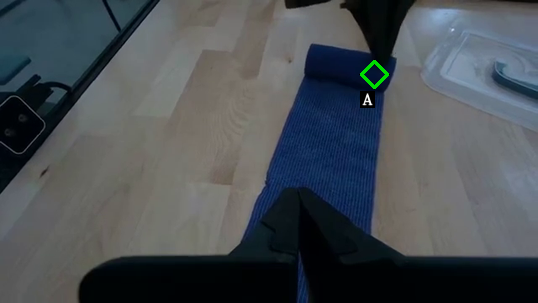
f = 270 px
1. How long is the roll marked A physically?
about 10.1 centimetres
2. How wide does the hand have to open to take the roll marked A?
about 4.0 centimetres
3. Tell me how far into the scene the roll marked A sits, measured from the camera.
about 31.2 centimetres
